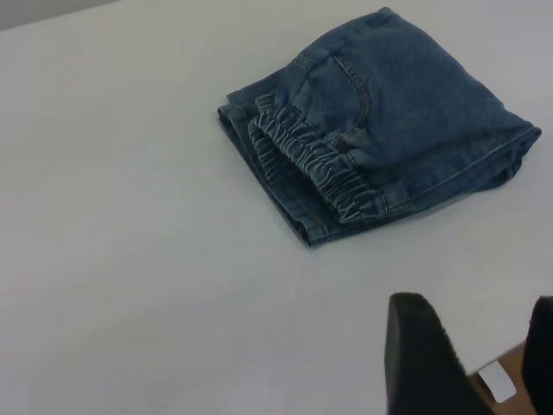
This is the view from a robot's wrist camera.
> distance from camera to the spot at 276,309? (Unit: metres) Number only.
0.441
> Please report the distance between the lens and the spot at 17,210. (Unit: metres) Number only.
0.476
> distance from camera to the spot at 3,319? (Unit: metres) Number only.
0.420
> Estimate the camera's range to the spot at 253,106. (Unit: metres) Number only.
0.535
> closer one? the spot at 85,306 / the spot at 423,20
spot at 85,306
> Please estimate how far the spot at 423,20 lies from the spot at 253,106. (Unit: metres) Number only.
0.287
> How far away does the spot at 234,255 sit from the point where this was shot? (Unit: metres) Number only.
0.466
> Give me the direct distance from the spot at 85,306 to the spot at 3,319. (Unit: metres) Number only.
0.062
